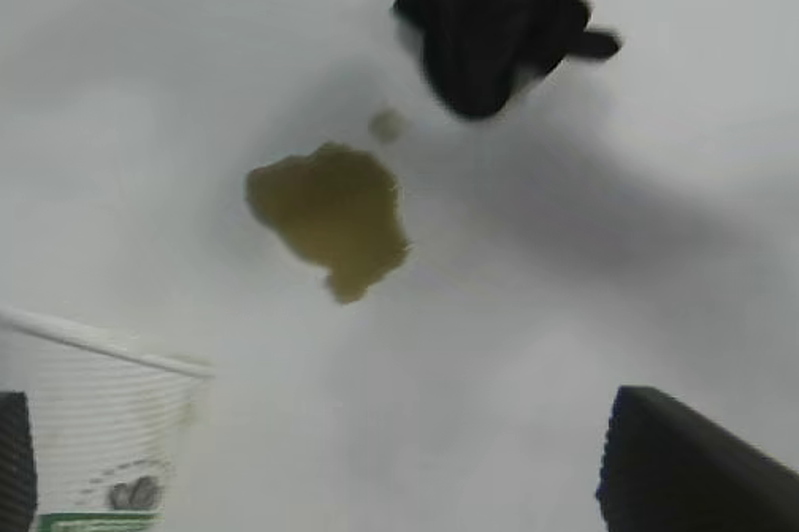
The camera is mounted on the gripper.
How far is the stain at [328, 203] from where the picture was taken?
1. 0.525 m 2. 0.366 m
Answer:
2.
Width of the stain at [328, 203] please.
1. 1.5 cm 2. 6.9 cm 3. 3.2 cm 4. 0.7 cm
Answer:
2.
